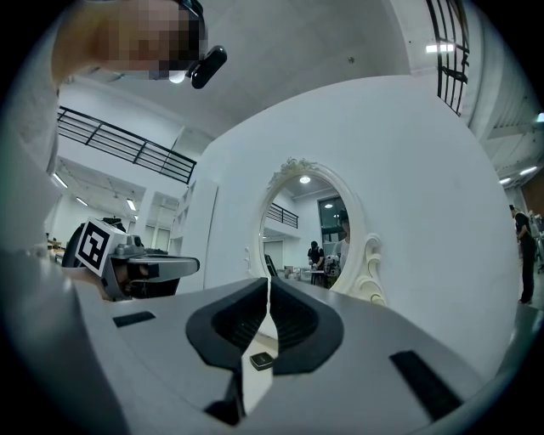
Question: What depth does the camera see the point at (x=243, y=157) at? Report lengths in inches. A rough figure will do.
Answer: 45

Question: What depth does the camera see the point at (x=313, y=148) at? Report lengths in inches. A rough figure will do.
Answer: 25

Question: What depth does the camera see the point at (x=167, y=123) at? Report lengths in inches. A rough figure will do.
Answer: 115

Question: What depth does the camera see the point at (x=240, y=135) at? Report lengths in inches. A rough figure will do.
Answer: 57

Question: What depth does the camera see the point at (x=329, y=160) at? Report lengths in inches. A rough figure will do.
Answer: 22

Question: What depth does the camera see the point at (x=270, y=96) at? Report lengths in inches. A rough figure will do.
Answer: 123

